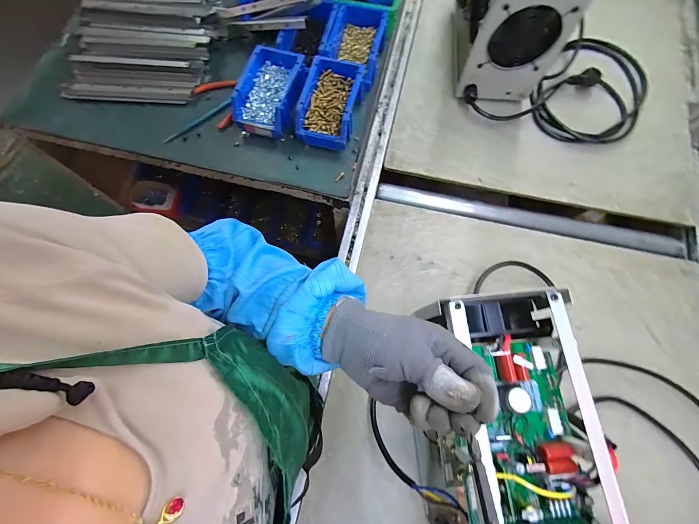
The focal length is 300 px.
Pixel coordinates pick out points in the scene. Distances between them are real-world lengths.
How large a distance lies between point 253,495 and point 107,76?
85.4 cm

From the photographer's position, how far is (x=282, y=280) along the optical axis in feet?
0.98

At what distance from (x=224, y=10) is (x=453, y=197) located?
0.65 metres

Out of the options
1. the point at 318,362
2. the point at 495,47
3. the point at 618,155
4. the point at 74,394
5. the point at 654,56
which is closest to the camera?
the point at 74,394

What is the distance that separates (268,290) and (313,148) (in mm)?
400

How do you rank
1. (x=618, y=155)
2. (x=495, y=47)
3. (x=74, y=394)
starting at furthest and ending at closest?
(x=618, y=155) > (x=495, y=47) > (x=74, y=394)

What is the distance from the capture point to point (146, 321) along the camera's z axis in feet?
0.65

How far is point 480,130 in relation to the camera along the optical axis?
63.5 centimetres

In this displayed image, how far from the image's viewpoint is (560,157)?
613mm

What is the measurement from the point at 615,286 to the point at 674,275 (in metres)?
0.11

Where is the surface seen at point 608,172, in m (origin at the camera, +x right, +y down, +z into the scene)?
(0.517, -0.179, 0.602)

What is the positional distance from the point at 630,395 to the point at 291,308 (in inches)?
22.77

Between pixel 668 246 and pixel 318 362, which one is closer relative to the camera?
pixel 318 362

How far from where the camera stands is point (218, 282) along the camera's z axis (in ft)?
0.97

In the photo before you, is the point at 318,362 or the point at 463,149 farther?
the point at 463,149

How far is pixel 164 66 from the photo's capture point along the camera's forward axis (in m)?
0.65

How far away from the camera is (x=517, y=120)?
0.63 m

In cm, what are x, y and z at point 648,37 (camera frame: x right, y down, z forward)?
(69.3, -52.0, 69.7)

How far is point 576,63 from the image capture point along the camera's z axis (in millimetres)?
650

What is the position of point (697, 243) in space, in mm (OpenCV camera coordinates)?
(655, -35, 566)

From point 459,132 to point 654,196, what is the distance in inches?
15.41

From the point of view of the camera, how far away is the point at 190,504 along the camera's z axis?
7.13 inches
